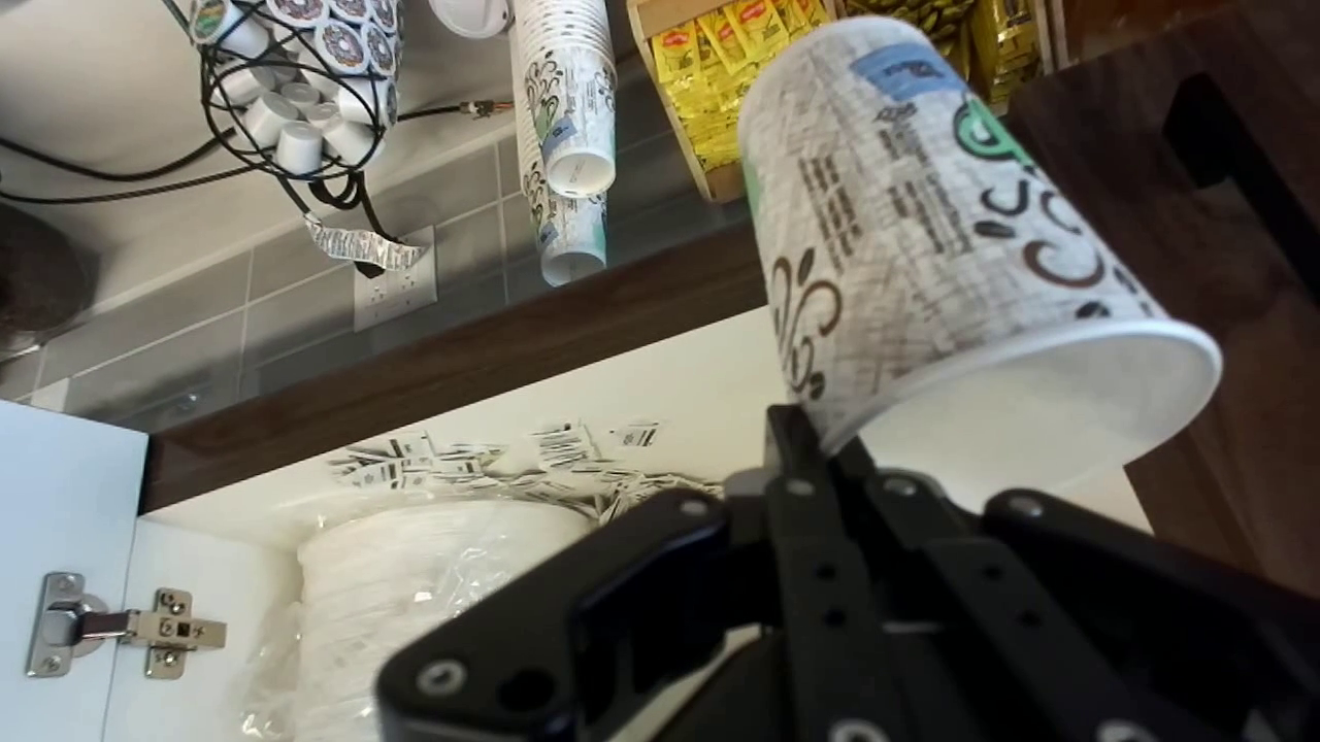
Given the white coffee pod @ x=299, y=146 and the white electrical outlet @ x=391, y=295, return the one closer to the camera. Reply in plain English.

The white coffee pod is in front.

